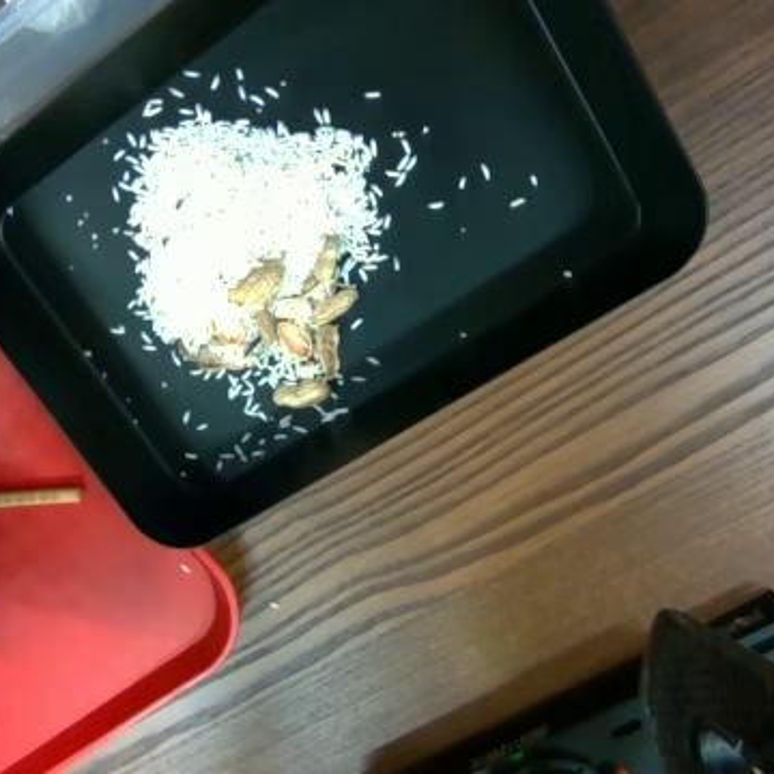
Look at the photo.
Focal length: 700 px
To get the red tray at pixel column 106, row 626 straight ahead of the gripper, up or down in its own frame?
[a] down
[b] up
[a]
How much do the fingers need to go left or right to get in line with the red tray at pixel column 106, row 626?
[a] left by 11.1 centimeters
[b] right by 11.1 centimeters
[a]
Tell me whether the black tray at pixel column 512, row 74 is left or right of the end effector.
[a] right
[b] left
[a]
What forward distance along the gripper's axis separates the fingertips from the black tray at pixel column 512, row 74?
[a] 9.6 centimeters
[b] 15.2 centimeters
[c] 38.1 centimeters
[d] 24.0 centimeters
[d]
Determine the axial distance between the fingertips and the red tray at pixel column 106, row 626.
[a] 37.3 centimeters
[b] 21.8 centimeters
[b]
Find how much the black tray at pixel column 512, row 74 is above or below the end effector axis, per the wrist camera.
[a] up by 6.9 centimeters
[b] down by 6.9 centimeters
[a]
